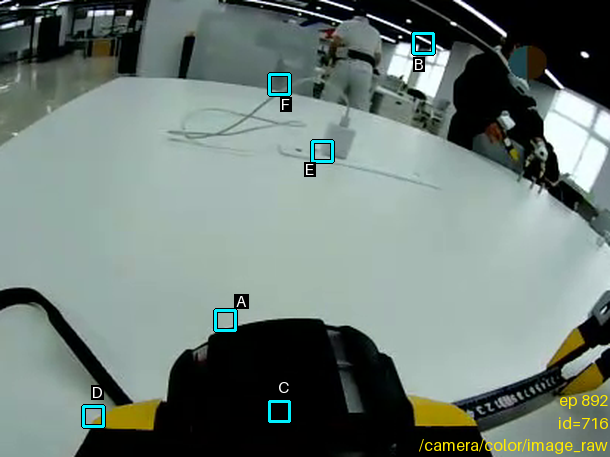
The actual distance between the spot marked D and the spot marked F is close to 1.108 meters.
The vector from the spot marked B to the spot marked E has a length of 6.767 meters.
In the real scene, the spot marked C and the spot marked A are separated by 0.124 meters, point to point.
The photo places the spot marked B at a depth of 5.472 meters.
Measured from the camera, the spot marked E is 0.499 meters away.
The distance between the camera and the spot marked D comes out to 0.106 meters.
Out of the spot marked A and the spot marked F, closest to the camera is the spot marked A.
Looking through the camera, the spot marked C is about 0.069 meters away.
